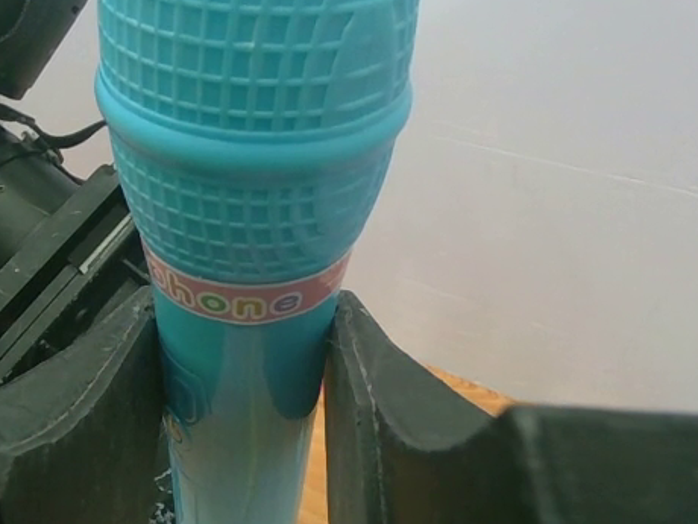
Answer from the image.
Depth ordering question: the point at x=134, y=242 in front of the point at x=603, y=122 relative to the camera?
yes

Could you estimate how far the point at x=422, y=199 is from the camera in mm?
about 627 mm

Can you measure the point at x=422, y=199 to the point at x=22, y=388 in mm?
about 559 mm

